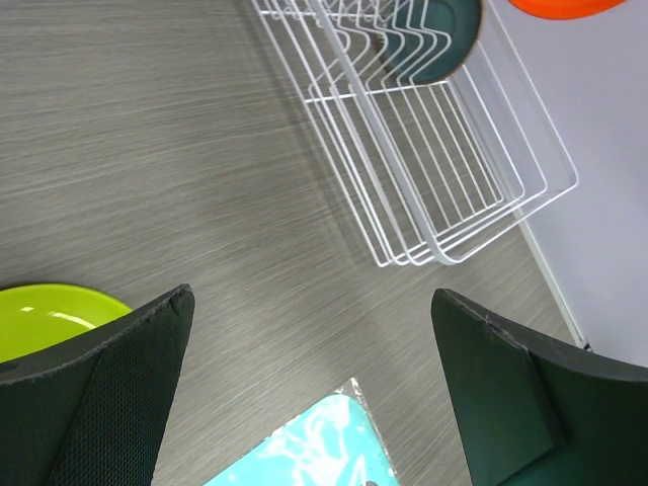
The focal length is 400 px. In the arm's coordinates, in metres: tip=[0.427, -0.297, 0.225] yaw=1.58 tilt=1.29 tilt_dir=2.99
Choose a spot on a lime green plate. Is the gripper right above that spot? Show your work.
Lime green plate: at (44, 314)
Going straight down, the gripper lands at: (192, 350)
Offset right in the picture: about -0.102 m
Offset up in the picture: about 0.016 m
Picture right, in the arm's axes = (cos(yaw), sin(yaw)) = (cos(1.58), sin(1.58)) = (-0.009, 1.000)
Picture up, in the arm's axes = (-sin(yaw), cos(yaw)) = (-1.000, -0.009)
Move = offset right * picture right + offset up * picture up = -0.102 * (-0.009, 1.000) + 0.016 * (-1.000, -0.009) = (-0.015, -0.102) m
Target = tip + move = (0.427, -0.297) + (-0.015, -0.102) = (0.412, -0.399) m
Length of the move = sqrt((-0.015)^2 + (-0.102)^2) = 0.103 m
Lined up (within 0.02 m)? 0.103 >= 0.02, so no
